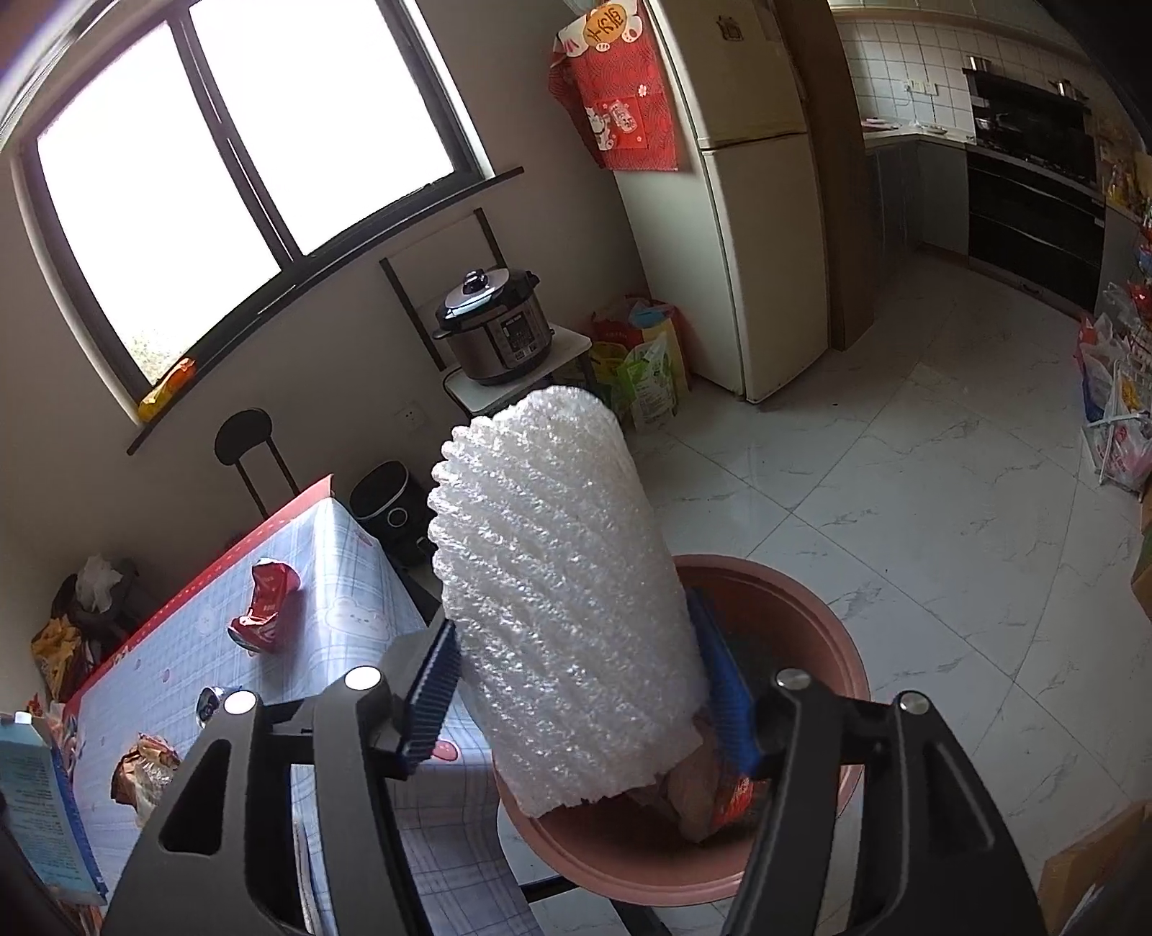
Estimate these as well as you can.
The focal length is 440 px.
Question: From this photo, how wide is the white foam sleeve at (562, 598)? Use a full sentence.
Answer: The span of the white foam sleeve at (562, 598) from edge to edge is 2.2 inches.

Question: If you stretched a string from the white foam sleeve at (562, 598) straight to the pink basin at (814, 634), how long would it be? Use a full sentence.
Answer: The straight-line distance between the white foam sleeve at (562, 598) and the pink basin at (814, 634) is 10.0 inches.

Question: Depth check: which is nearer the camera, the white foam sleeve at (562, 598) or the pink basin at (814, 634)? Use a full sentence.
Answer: Depth-wise, of the white foam sleeve at (562, 598) and the pink basin at (814, 634), the nearer is the white foam sleeve.

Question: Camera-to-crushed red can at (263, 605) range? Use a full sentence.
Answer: The distance between the lens and the crushed red can at (263, 605) is 14.6 inches.

